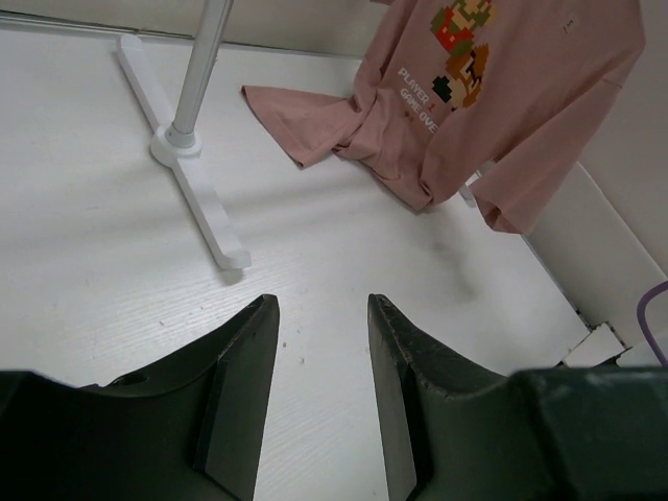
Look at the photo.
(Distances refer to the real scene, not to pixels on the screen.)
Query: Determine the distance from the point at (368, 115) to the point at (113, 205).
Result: Around 44.2cm
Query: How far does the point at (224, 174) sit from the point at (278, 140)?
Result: Around 11.9cm
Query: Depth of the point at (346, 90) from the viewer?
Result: Around 77.3cm
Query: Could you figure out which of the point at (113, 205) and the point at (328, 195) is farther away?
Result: The point at (328, 195)
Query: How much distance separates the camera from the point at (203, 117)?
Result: Around 56.6cm
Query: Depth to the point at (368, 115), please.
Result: Around 70.7cm
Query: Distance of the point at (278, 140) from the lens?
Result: Around 61.4cm
